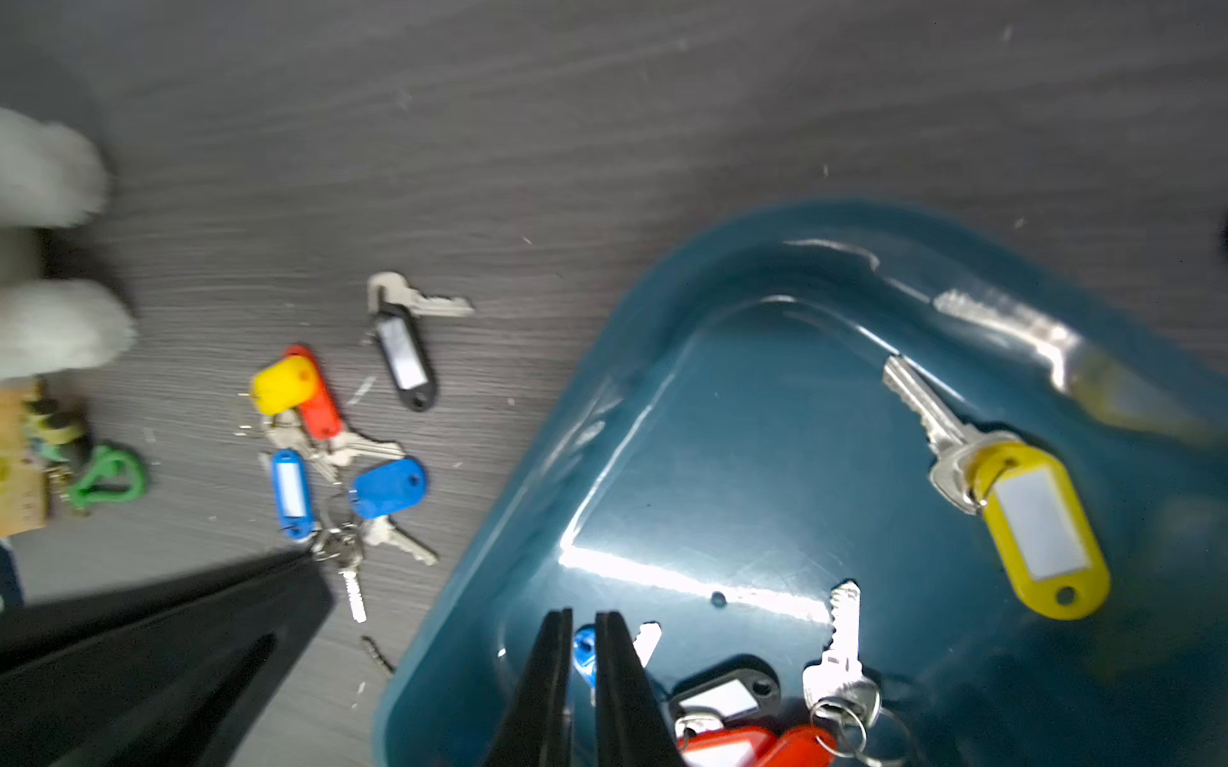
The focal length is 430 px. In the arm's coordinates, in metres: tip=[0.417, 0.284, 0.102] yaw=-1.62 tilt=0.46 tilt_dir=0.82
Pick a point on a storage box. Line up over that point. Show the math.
Storage box: pixel (731, 465)
Going straight down, the gripper lands at: (672, 490)
Offset right in the image ≈ 0.021 m
Offset up in the image ≈ 0.012 m
Image right, in the arm's axes = (cos(yaw), sin(yaw)) = (cos(-1.62), sin(-1.62)) = (-0.049, -0.999)
Image up, in the arm's axes = (-sin(yaw), cos(yaw)) = (0.999, -0.049)
Move = offset right × image right + offset up × image up = 0.021 × (-0.049, -0.999) + 0.012 × (0.999, -0.049) = (0.011, -0.022) m
New position = tip + move = (0.417, 0.284) + (0.011, -0.022) = (0.428, 0.262) m
Distance to move = √(0.011² + (-0.022)²) = 0.025 m
Lined up to begin with (within 0.02 m)? 0.025 ≥ 0.02, so no
